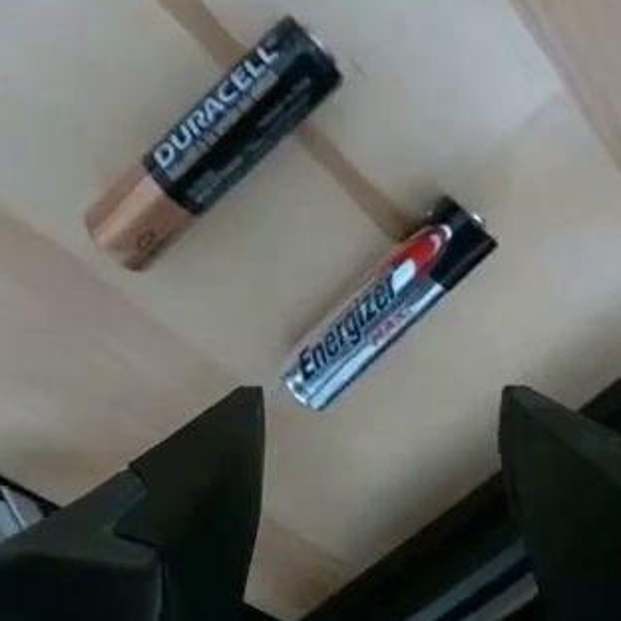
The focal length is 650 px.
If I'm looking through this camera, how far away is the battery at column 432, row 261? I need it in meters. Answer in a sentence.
Looking through the camera, the battery at column 432, row 261 is about 0.120 meters away.
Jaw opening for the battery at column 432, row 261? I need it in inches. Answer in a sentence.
The real-world width of the battery at column 432, row 261 is close to 0.5 inches.
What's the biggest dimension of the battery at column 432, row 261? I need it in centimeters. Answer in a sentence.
Based on the photo, the length of the battery at column 432, row 261 is estimated at 5.1 centimeters.
